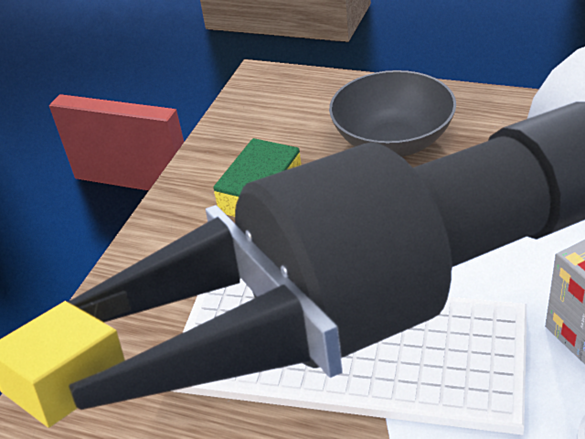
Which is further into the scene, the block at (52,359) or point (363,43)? point (363,43)
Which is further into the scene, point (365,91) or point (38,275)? point (38,275)
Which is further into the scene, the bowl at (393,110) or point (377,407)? bowl at (393,110)
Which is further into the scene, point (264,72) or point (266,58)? point (266,58)
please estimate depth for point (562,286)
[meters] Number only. 0.690
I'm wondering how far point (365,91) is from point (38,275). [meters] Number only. 1.370
